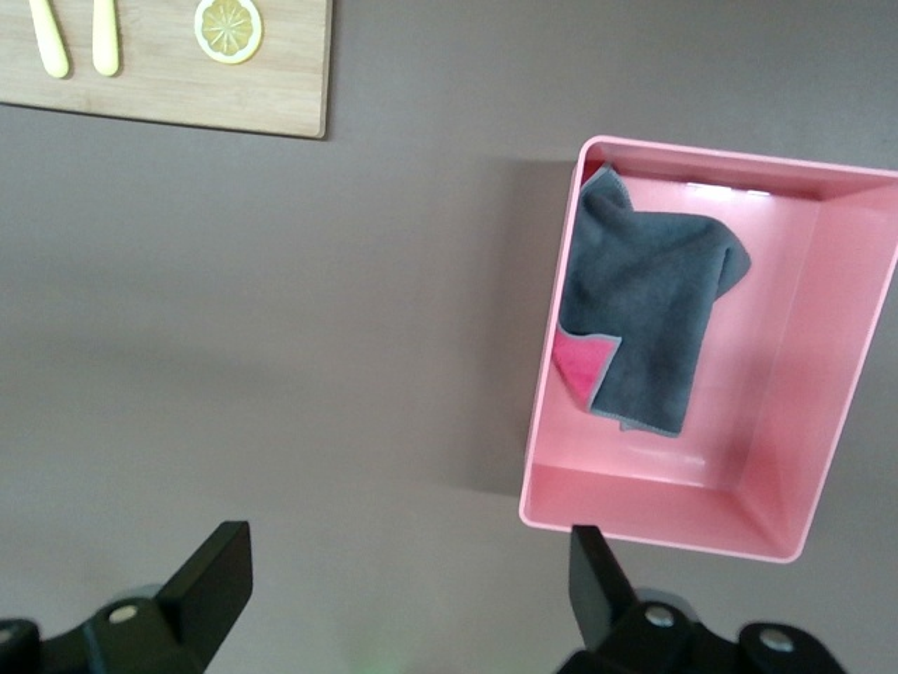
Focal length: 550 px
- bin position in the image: (x=822, y=423)
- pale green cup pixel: No pale green cup visible.
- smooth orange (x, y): Not in frame.
